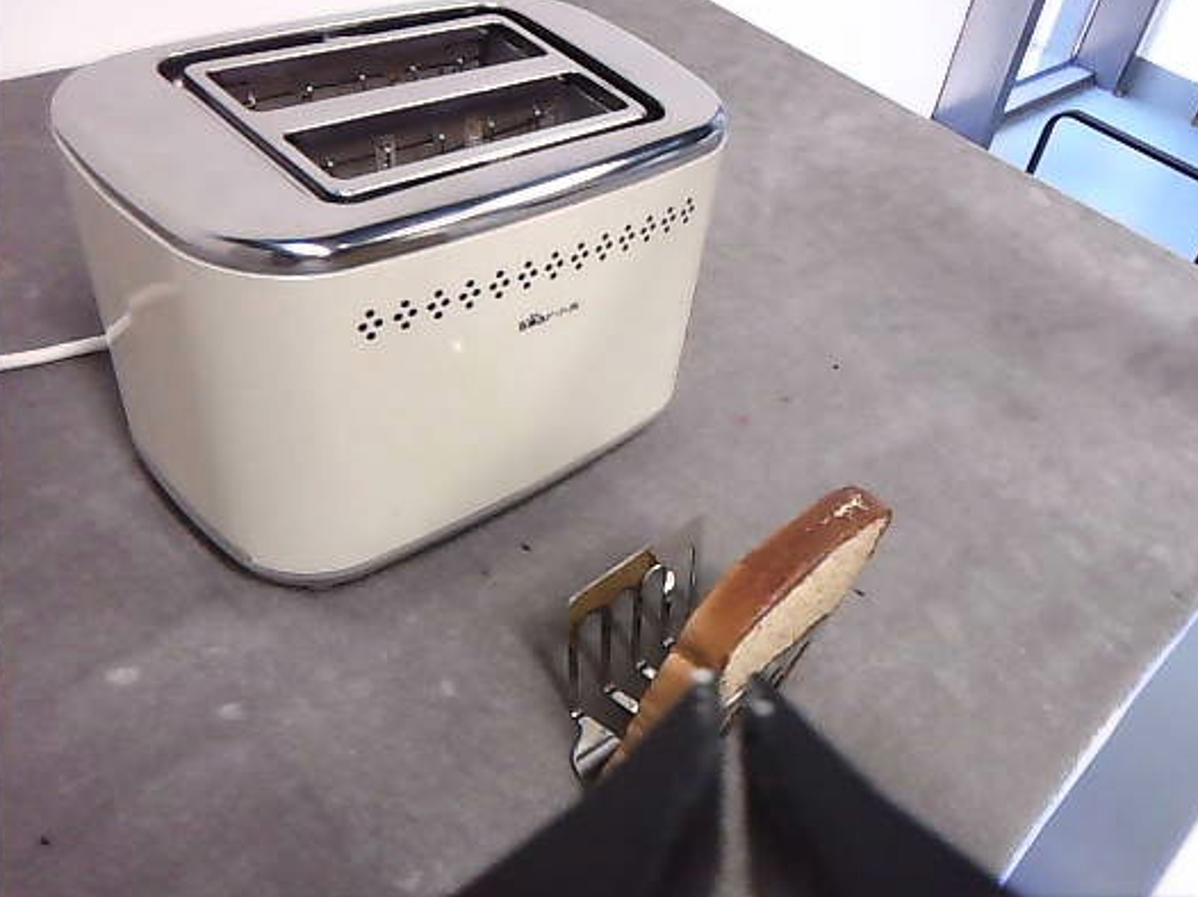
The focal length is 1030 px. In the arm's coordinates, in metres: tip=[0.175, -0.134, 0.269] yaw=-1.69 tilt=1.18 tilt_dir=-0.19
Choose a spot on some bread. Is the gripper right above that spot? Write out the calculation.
Bread: at (784, 593)
Going straight down, the gripper lands: below the picture
Offset right in the picture ≈ 0.039 m
Offset up in the picture ≈ 0.142 m
Picture right, in the arm's axes = (cos(yaw), sin(yaw)) = (cos(-1.69), sin(-1.69)) = (-0.119, -0.993)
Picture up, in the arm's axes = (-sin(yaw), cos(yaw)) = (0.993, -0.119)
Move = offset right × picture right + offset up × picture up = 0.039 × (-0.119, -0.993) + 0.142 × (0.993, -0.119) = (0.136, -0.056) m
Goal = tip + move = (0.175, -0.134) + (0.136, -0.056) = (0.311, -0.190) m
Length of the move = √(0.136² + (-0.056)²) = 0.147 m
Lined up (within 0.02 m)? 0.147 ≥ 0.02, so no
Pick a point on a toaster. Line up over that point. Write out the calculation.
Toaster: at (399, 340)
Going straight down, the gripper lands: below the picture
Offset right in the picture ≈ -0.101 m
Offset up in the picture ≈ 0.234 m
Picture right, in the arm's axes = (cos(yaw), sin(yaw)) = (cos(-1.69), sin(-1.69)) = (-0.119, -0.993)
Picture up, in the arm's axes = (-sin(yaw), cos(yaw)) = (0.993, -0.119)
Move = offset right × picture right + offset up × picture up = -0.101 × (-0.119, -0.993) + 0.234 × (0.993, -0.119) = (0.244, 0.072) m
Goal = tip + move = (0.175, -0.134) + (0.244, 0.072) = (0.419, -0.062) m
Length of the move = √(0.244² + 0.072²) = 0.254 m
Already lined up (within 0.02 m)? 0.254 ≥ 0.02, so no
